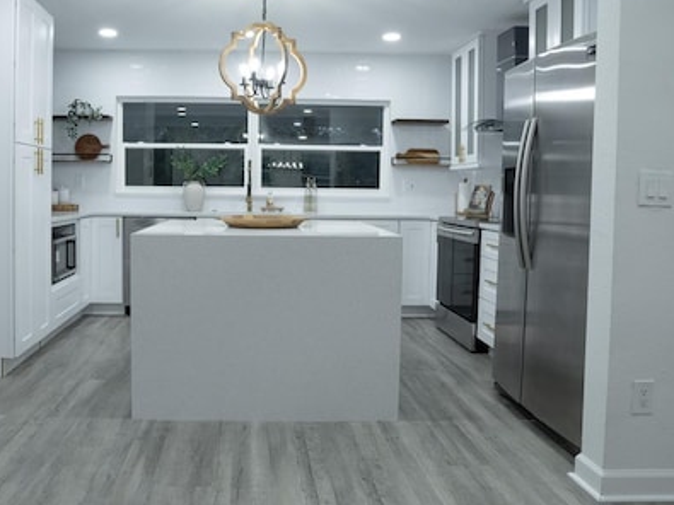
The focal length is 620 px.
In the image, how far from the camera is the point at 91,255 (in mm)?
5509

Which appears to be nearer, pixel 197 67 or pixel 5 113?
pixel 5 113

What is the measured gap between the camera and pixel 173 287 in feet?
9.92

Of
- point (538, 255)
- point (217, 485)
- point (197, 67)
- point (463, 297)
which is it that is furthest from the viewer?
point (197, 67)

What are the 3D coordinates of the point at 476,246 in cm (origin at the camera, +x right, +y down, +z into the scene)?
(101, -5, 470)

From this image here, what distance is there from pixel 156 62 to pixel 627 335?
488 cm

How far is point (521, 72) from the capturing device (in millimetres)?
3400

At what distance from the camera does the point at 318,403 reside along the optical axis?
3.20m

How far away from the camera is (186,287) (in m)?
3.03

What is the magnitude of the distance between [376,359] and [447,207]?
346 centimetres

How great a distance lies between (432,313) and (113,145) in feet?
11.5

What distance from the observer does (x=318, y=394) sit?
126 inches

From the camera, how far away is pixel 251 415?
316 cm

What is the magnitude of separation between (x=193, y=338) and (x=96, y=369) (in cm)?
126

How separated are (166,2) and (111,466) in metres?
3.21

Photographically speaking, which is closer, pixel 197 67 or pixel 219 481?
pixel 219 481

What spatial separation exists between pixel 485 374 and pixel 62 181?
4276 mm

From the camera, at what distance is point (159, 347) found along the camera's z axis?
120 inches

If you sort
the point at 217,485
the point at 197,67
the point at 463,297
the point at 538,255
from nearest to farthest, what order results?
the point at 217,485 → the point at 538,255 → the point at 463,297 → the point at 197,67

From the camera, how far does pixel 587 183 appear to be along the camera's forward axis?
2.74 m

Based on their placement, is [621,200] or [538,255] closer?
[621,200]

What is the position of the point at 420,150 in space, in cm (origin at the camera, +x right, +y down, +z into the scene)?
(81, -100, 618)

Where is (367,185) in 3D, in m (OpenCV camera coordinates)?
(0.30, -0.70, 6.40)
